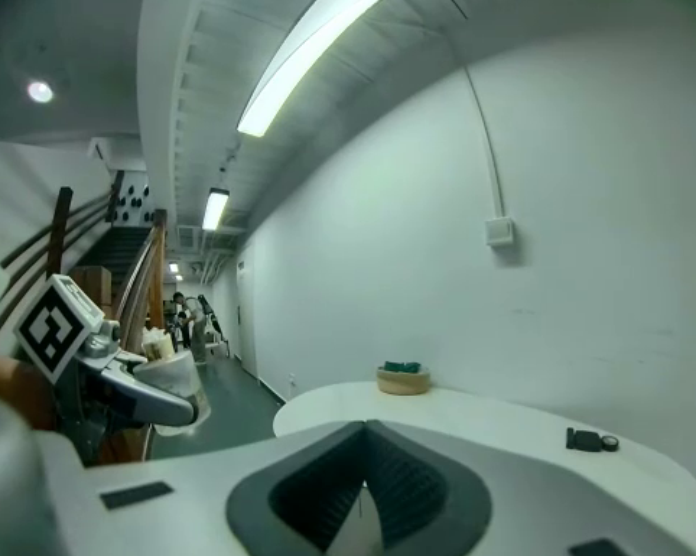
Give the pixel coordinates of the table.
x=503, y=431

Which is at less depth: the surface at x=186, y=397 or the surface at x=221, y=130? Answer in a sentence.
Of the two, the surface at x=186, y=397 and the surface at x=221, y=130, the one nearest the camera is the surface at x=186, y=397.

